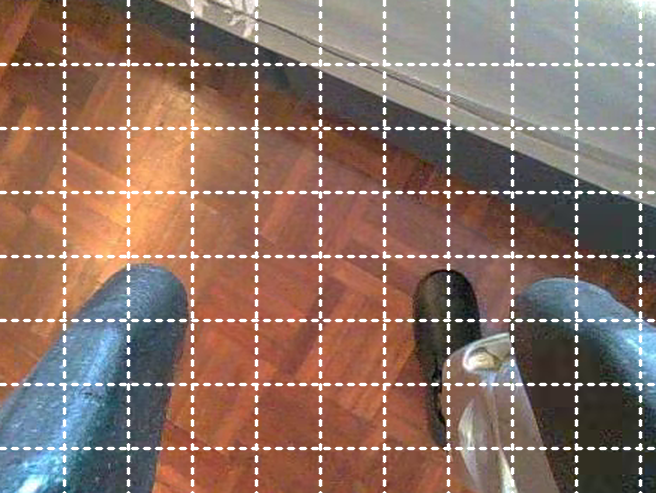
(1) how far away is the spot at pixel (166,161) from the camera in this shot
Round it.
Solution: 71 centimetres or so.
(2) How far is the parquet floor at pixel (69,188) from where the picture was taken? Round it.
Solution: 72 centimetres.
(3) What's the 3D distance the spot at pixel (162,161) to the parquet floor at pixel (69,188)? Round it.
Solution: Around 13 centimetres.
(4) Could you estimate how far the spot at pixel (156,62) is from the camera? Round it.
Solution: 72 centimetres or so.
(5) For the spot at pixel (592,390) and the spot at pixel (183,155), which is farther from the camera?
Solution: The spot at pixel (183,155).
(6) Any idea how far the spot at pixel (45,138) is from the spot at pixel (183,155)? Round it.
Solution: Around 19 centimetres.
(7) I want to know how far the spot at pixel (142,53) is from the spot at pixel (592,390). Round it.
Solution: Estimated: 74 centimetres.
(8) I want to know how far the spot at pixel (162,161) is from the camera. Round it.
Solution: Roughly 71 centimetres.
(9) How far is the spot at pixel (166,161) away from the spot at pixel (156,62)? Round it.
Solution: approx 13 centimetres
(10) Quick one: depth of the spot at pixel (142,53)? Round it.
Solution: It's roughly 72 centimetres from the lens.
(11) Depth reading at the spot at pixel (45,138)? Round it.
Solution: I'd estimate 73 centimetres.
